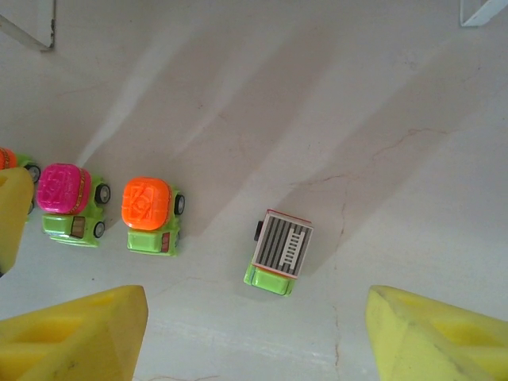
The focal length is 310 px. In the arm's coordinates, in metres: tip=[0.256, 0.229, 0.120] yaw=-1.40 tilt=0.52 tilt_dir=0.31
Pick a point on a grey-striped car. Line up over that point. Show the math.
Grey-striped car: at (282, 252)
Where the gripper would land: (266, 261)
Offset right in the image ≈ 0.008 m
Offset up in the image ≈ 0.005 m
Image right, in the arm's axes = (cos(yaw), sin(yaw)) = (cos(-1.40), sin(-1.40)) = (0.170, -0.985)
Image up, in the arm's axes = (-sin(yaw), cos(yaw)) = (0.985, 0.170)
Move = offset right × image right + offset up × image up = 0.008 × (0.170, -0.985) + 0.005 × (0.985, 0.170) = (0.006, -0.007) m
New position = tip + move = (0.256, 0.229) + (0.006, -0.007) = (0.262, 0.222) m
Length of the move = √(0.006² + (-0.007)²) = 0.009 m
Lined up before moving (within 0.02 m)? 0.009 < 0.02, so yes
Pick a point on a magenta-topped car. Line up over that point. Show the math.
Magenta-topped car: at (72, 205)
Where the gripper would land: (266, 261)
Offset right in the image ≈ -0.113 m
Offset up in the image ≈ 0.029 m
Image right, in the arm's axes = (cos(yaw), sin(yaw)) = (cos(-1.40), sin(-1.40)) = (0.170, -0.985)
Image up, in the arm's axes = (-sin(yaw), cos(yaw)) = (0.985, 0.170)
Move = offset right × image right + offset up × image up = -0.113 × (0.170, -0.985) + 0.029 × (0.985, 0.170) = (0.009, 0.116) m
New position = tip + move = (0.256, 0.229) + (0.009, 0.116) = (0.265, 0.345) m
Length of the move = √(0.009² + 0.116²) = 0.116 m
Lined up before moving (within 0.02 m)? 0.116 ≥ 0.02, so no
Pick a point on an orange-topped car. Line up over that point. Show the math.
Orange-topped car: at (152, 215)
Where the gripper would land: (266, 261)
Offset right in the image ≈ -0.063 m
Offset up in the image ≈ 0.023 m
Image right, in the arm's axes = (cos(yaw), sin(yaw)) = (cos(-1.40), sin(-1.40)) = (0.170, -0.985)
Image up, in the arm's axes = (-sin(yaw), cos(yaw)) = (0.985, 0.170)
Move = offset right × image right + offset up × image up = -0.063 × (0.170, -0.985) + 0.023 × (0.985, 0.170) = (0.012, 0.066) m
New position = tip + move = (0.256, 0.229) + (0.012, 0.066) = (0.268, 0.295) m
Length of the move = √(0.012² + 0.066²) = 0.067 m
Lined up before moving (within 0.02 m)? 0.067 ≥ 0.02, so no
